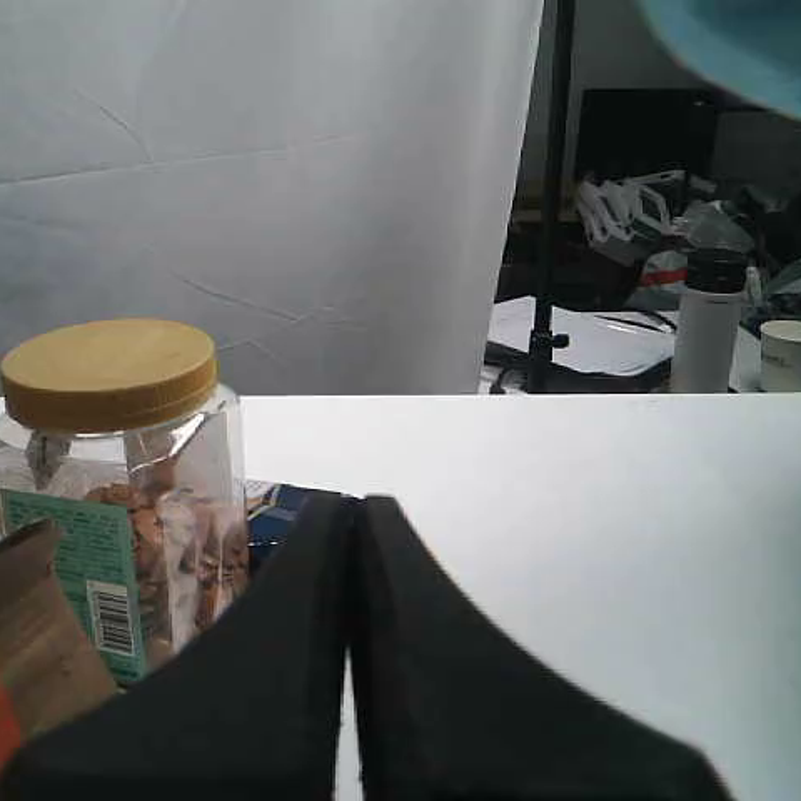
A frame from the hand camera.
Operator: how far sideways is the jar @ x=115, y=441 from the tool tip
Robot: 94 millimetres left
Operator: would 110 millimetres of forward travel leave the gripper short of the jar @ x=115, y=441
Return a boolean.
Robot: true
